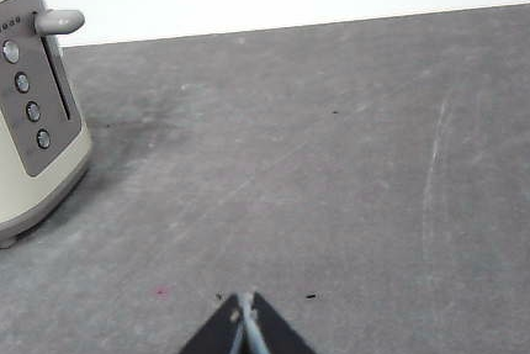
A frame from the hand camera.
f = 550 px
Along the gripper's axis, how far is the lever ahead of the jaws?
=> 284 millimetres
Shift needed to aim at the lever, excluding any forward motion?
=> left: 127 millimetres, up: 48 millimetres
